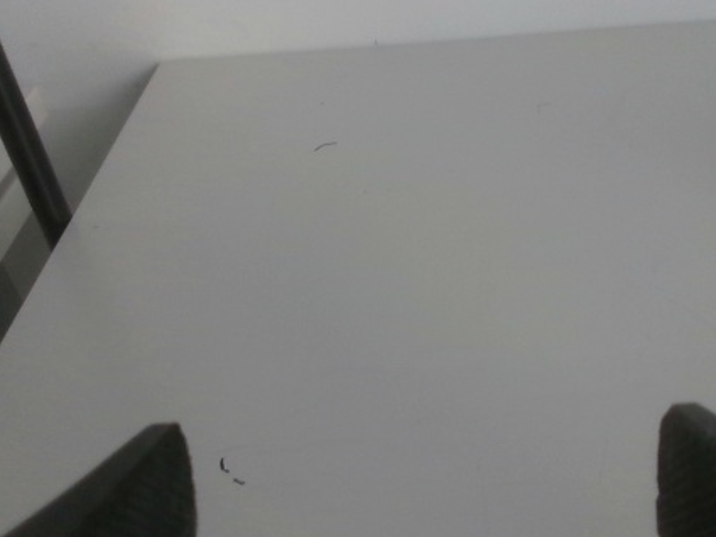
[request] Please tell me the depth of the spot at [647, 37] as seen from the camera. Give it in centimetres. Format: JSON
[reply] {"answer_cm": 58.8}
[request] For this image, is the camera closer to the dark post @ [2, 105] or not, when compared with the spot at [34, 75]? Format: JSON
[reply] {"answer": true}
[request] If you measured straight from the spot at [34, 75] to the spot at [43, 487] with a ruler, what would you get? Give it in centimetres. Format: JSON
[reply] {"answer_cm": 45.0}
